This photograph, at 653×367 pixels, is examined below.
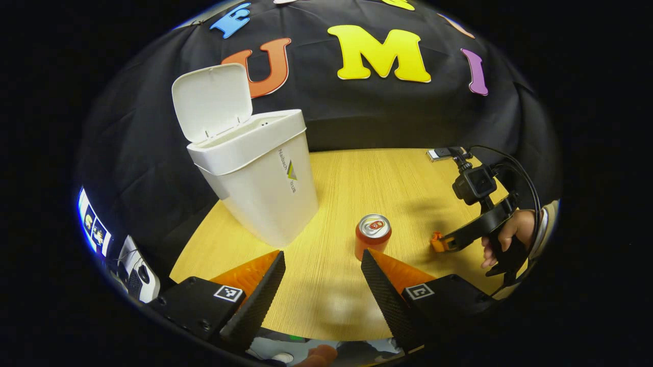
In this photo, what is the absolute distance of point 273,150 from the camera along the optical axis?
229mm

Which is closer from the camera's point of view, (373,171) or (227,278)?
(227,278)

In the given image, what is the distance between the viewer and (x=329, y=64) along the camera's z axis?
38.2 centimetres

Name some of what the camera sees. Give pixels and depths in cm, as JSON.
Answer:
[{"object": "desktop", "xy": [357, 178], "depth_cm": 51.1}, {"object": "pop can", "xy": [372, 235], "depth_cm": 22.5}, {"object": "crumpled paper", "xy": [436, 242], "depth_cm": 26.2}, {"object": "garbage bin", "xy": [265, 173], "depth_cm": 23.2}]

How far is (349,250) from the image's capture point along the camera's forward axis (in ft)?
1.026

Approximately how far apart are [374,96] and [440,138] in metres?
0.353

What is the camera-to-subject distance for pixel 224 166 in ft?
0.595

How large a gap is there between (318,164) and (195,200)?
2.114ft

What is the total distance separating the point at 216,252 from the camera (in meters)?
0.324

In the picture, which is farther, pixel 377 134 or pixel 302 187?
pixel 377 134

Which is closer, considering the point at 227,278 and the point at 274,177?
the point at 227,278

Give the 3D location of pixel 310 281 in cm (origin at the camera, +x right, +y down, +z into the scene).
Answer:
(-2.8, 20.4, 26.4)

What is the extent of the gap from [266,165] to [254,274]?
0.177 meters

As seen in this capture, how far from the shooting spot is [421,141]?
1.875 feet

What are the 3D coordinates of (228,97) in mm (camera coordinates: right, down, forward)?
(-210, -223, 256)

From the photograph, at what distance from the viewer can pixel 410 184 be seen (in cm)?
45.0

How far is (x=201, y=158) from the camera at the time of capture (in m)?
0.185

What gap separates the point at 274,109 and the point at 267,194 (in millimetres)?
428
